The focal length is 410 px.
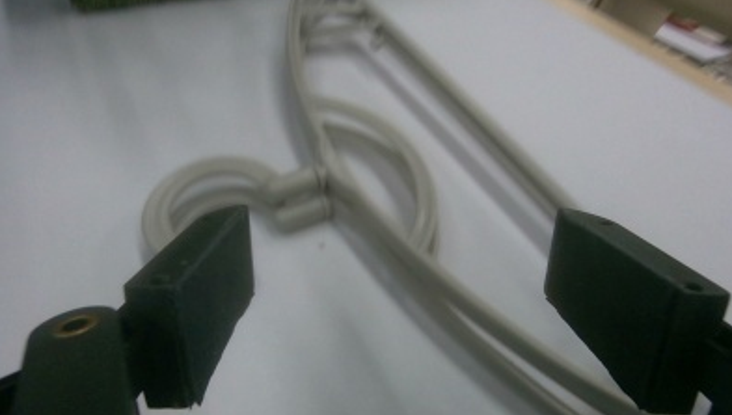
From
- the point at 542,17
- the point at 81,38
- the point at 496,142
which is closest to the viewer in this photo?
the point at 496,142

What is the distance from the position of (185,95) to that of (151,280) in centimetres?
22.5

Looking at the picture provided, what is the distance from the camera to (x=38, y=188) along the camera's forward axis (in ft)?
0.654

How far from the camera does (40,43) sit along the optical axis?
10.78 inches

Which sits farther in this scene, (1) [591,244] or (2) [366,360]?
(2) [366,360]

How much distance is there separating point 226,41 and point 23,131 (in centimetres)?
14.4

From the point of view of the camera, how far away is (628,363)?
7.5 cm

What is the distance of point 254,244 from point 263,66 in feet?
0.507

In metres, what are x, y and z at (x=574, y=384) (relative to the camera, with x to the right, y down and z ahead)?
(0.082, 0.070, 0.160)

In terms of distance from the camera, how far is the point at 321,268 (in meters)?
0.190

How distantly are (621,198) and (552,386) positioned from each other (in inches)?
5.31

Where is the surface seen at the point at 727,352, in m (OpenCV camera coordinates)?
(0.056, 0.023, 0.064)

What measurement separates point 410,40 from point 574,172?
6.64 inches

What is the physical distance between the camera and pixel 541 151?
0.867 feet

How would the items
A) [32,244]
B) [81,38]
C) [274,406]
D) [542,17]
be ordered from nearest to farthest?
[274,406] → [32,244] → [81,38] → [542,17]

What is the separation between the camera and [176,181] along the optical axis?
20.3 cm

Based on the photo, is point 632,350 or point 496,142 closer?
point 632,350

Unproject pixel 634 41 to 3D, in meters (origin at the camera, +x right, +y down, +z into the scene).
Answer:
(0.292, -0.181, 0.437)

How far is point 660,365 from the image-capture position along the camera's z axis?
6.9 centimetres

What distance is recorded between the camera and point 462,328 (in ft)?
0.574

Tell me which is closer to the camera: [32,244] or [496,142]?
[32,244]

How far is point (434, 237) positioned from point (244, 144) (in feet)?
0.400

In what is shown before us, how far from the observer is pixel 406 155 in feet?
0.766
